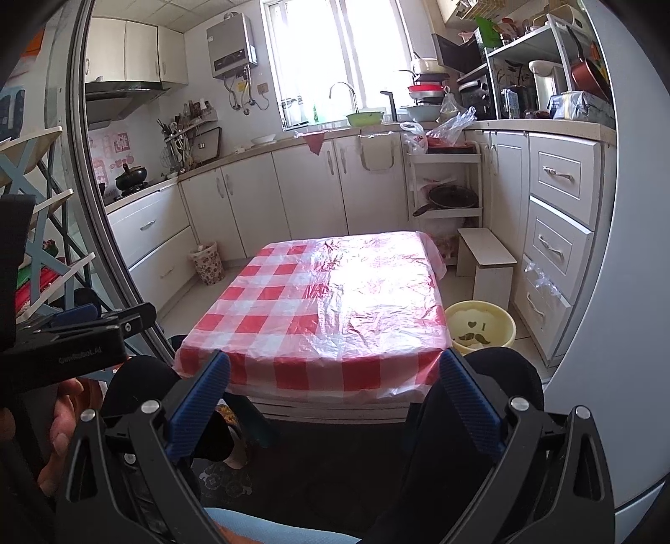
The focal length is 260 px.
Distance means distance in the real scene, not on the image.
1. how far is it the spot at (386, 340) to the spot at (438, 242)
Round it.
1.0 m.
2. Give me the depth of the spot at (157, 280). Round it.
1.3 m.
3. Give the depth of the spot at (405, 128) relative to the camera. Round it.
1.1 m.
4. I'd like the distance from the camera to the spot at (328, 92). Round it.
1.6 m.
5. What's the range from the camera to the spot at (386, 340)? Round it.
0.4 m.
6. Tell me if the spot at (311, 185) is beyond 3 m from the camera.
No.
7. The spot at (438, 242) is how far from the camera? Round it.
1.3 m.
